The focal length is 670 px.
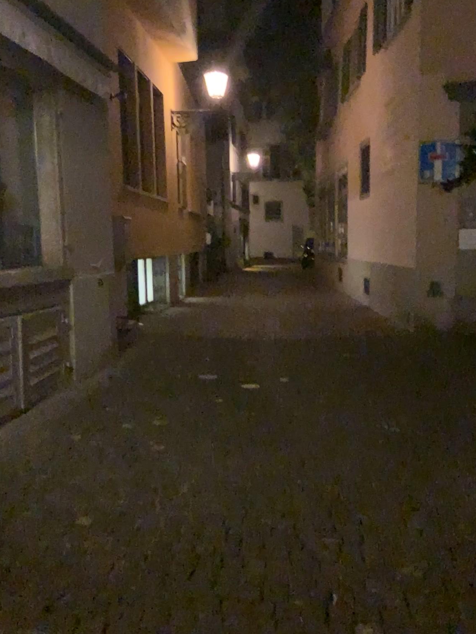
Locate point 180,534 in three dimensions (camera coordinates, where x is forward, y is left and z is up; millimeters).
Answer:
(3180, 272, -1035)

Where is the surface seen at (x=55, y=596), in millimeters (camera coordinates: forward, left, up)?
(2627, 710, -1094)

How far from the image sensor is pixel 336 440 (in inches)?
182

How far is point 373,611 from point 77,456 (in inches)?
88.3

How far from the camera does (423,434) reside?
188 inches

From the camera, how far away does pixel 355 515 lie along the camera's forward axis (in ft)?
11.3

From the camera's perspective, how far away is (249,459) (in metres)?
4.22

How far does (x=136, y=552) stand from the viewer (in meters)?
2.98

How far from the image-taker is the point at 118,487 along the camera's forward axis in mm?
3713

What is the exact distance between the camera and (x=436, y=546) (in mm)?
3127

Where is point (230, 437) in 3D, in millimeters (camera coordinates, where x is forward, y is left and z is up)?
(4637, 51, -841)

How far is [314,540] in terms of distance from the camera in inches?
124

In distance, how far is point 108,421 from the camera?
492 centimetres
